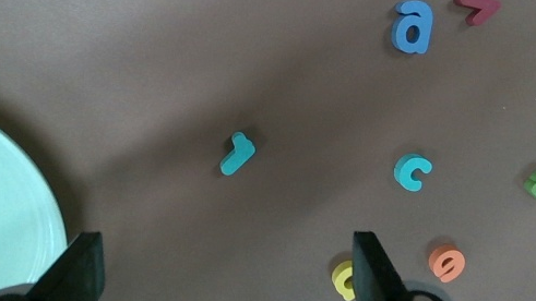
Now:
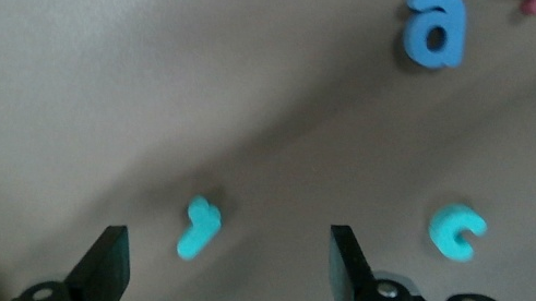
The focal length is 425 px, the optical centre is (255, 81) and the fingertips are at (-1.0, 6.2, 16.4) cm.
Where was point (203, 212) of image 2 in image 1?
[242, 142]
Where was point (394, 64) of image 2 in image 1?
[383, 48]
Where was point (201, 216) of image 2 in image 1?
[240, 144]
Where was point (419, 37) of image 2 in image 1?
[402, 31]
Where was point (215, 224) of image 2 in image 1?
[251, 151]
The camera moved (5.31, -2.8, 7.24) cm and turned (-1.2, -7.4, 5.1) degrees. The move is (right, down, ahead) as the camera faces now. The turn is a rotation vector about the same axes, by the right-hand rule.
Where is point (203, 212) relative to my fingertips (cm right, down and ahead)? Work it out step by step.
Match in image 1: (242, 142)
Lens distortion: small
Without the rotation = (242, 142) rotated by (1.2, 7.4, -5.1) degrees = (302, 132)
Parallax in x = 302 - 203 = 99 px
Pixels from centre = 302 - 255 = 47 px
Depth = (focal length · move right - pixels from centre · move ahead) / parallax = (425 · 5.31 - 47 · 7.24) / 99 = (2256.75 - 340.28) / 99 = 1916.47 / 99 = 19.4 cm
Right of the camera = (x - centre x) · depth / focal length = (203 - 255) · 19.4 / 425 = -2.4 cm
Down from the camera = (y - centre y) · depth / focal length = (212 - 81) · 19.4 / 425 = 6.0 cm
Offset = (right, down, depth) - fingertips = (-2.4, 6.0, 19.4) - (-1.0, 6.2, 16.4) = (-1.4, -0.2, 3.0) cm
Between the fingers? no
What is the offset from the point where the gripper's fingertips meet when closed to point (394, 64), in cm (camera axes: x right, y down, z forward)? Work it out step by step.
Match in image 1: (383, 48)
Lens distortion: small
Without the rotation = (383, 48) rotated by (1.2, 7.4, -5.1) degrees = (442, 23)
Parallax in x = 442 - 394 = 48 px
Pixels from centre = 442 - 255 = 187 px
Depth = (focal length · move right - pixels from centre · move ahead) / parallax = (425 · 5.31 - 187 · 7.24) / 48 = (2256.75 - 1353.88) / 48 = 902.87 / 48 = 18.8 cm
Right of the camera = (x - centre x) · depth / focal length = (394 - 255) · 18.8 / 425 = 6.1 cm
Down from the camera = (y - centre y) · depth / focal length = (64 - 81) · 18.8 / 425 = -0.8 cm
Offset = (right, down, depth) - fingertips = (6.1, -0.8, 18.8) - (-1.0, 6.2, 16.4) = (7.1, -7.0, 2.4) cm
Between the fingers? no
